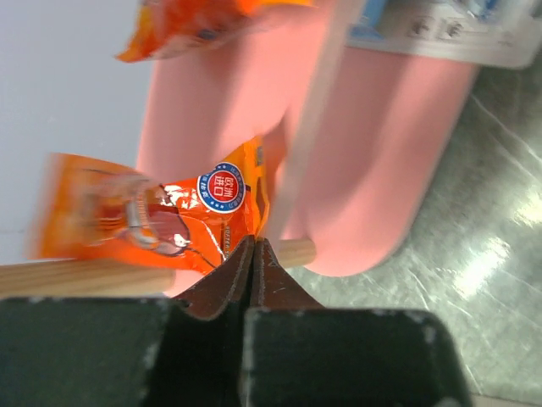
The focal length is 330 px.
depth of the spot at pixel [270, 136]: 17.1 centimeters
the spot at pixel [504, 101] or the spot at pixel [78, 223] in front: The spot at pixel [78, 223]
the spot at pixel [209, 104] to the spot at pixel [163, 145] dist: 7.0 centimeters
